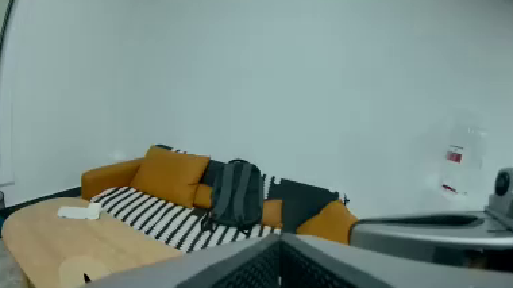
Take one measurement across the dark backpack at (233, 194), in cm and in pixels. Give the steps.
True span ≈ 31.8 cm
Opposite edges: (212, 194), (262, 194)
Span in the image = 262 - 212 = 50 px
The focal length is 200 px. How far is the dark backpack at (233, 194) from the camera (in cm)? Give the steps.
Distance from the camera = focal length * true span / span in the image = 200 * 31.8 / 50 = 127.2 cm
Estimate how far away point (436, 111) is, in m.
1.222
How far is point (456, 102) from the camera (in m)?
1.185
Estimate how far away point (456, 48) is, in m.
1.159
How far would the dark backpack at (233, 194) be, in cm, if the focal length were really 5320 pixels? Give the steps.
Distance from the camera = focal length * true span / span in the image = 5320 * 31.8 / 50 = 3383.5 cm
